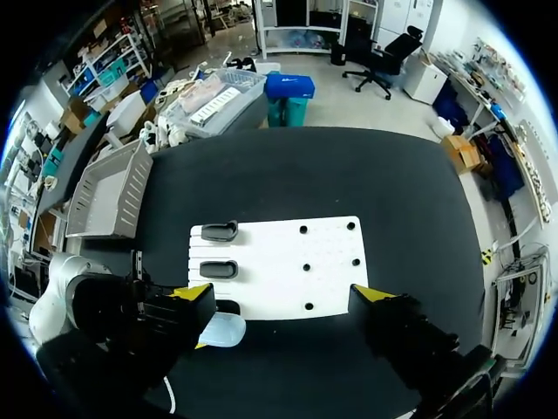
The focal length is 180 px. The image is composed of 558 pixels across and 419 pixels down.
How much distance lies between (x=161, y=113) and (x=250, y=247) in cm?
99.7

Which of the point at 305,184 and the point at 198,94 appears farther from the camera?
the point at 198,94

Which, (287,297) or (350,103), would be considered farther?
(350,103)

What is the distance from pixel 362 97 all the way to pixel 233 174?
203.1 cm

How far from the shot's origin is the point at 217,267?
0.833 ft

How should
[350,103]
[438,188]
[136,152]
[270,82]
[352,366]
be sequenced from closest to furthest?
1. [352,366]
2. [136,152]
3. [438,188]
4. [270,82]
5. [350,103]

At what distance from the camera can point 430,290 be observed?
0.828 feet

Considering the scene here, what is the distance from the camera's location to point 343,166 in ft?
1.142

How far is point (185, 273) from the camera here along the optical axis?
288 millimetres

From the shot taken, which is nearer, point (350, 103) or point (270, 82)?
point (270, 82)

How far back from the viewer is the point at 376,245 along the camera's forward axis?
0.291 meters

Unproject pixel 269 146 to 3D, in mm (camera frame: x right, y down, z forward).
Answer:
(-28, -157, 372)

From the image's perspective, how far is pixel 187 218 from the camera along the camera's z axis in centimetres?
32.4

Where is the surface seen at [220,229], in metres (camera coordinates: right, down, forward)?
(-0.099, 0.016, 0.279)

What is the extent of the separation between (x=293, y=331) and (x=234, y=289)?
0.380 feet

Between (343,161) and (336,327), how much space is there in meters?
0.312

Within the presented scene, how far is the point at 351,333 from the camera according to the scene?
243mm

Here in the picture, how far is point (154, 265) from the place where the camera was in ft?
0.964

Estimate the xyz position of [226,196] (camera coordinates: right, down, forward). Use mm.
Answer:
(-107, -42, 335)

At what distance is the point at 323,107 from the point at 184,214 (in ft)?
5.595

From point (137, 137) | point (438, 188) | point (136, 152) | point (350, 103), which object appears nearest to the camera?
point (136, 152)

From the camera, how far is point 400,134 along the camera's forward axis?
0.383 meters

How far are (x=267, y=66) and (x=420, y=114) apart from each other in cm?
187.2
